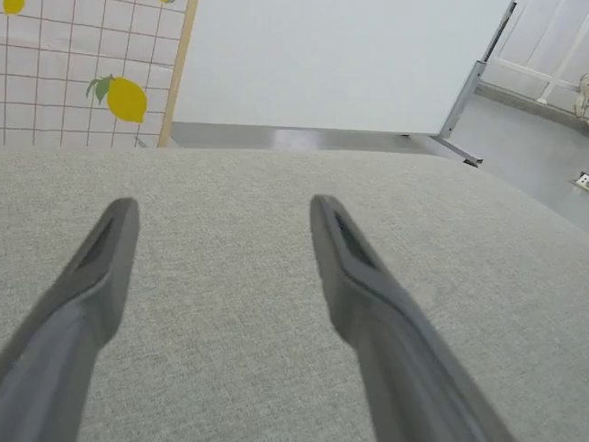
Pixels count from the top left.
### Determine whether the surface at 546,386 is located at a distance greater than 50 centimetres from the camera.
nope

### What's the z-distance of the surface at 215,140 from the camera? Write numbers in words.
one hundred eighteen centimetres

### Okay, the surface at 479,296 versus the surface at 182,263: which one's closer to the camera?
the surface at 182,263

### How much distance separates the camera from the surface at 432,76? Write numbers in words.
one hundred fifty-three centimetres

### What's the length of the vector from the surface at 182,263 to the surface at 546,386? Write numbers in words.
twenty centimetres

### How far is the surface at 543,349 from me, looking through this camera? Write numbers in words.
twenty-nine centimetres

